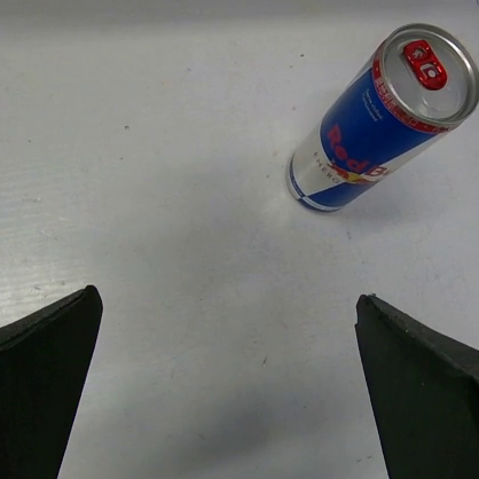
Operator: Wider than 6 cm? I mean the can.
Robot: no
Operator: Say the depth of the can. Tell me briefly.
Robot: Around 19.9 cm.
